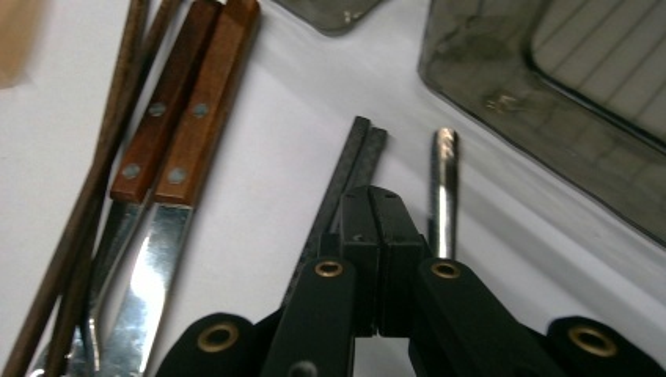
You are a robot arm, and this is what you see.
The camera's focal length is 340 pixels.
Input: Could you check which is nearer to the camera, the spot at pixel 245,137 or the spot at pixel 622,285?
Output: spot at pixel 622,285
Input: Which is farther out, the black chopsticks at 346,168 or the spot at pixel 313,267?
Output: black chopsticks at 346,168
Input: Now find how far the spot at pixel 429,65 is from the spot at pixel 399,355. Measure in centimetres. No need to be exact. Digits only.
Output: 10
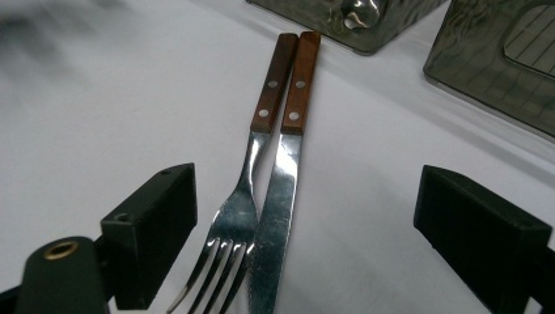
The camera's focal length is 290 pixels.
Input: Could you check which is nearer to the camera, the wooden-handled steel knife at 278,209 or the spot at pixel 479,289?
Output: spot at pixel 479,289
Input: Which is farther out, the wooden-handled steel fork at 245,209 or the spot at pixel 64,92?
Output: spot at pixel 64,92
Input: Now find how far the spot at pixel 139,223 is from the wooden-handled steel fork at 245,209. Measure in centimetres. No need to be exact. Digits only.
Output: 8
